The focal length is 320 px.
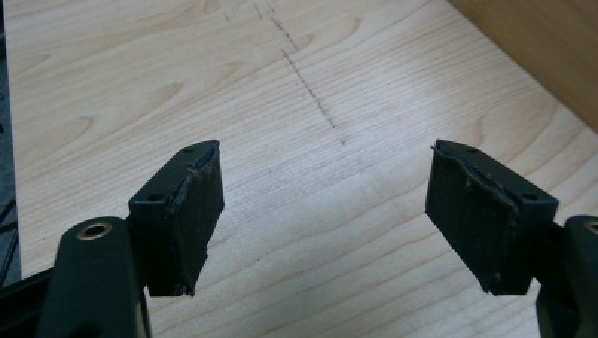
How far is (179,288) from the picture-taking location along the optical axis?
0.077 meters

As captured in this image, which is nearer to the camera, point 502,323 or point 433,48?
point 502,323

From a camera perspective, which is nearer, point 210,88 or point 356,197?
point 356,197

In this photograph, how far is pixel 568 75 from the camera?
0.157m

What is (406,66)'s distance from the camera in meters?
0.183

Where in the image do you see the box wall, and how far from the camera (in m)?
(554,43), 0.158 m

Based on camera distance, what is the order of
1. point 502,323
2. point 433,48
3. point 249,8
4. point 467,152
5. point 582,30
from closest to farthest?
point 467,152 < point 502,323 < point 582,30 < point 433,48 < point 249,8

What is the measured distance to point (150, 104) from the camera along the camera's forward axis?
17.7 cm

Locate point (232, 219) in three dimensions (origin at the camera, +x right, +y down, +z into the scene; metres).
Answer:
(-0.029, 0.022, 0.143)

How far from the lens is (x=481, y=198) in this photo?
3.13 inches

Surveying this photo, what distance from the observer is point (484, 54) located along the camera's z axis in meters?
0.185

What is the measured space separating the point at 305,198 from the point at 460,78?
0.111 metres

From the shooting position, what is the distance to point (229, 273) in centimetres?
13.3

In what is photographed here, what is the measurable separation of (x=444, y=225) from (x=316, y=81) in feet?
0.367

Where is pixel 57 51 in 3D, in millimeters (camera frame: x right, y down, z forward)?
(-149, -73, 200)

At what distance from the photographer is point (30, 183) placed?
15.6cm

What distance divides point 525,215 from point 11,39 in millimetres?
284

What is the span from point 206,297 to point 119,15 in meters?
0.193
